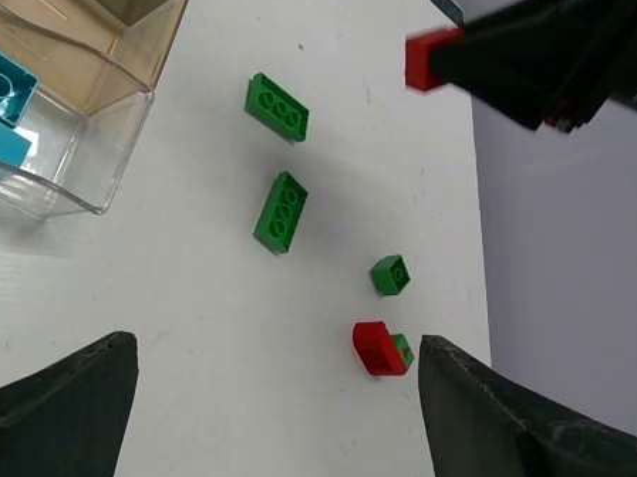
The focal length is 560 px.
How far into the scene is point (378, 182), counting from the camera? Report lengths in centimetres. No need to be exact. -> 62 centimetres
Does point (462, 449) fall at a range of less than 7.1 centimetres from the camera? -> No
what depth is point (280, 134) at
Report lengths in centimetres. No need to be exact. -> 50 centimetres
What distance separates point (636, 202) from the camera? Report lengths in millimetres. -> 757 millimetres
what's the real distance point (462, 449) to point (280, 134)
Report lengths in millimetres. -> 419 millimetres
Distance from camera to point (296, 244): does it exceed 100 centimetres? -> No
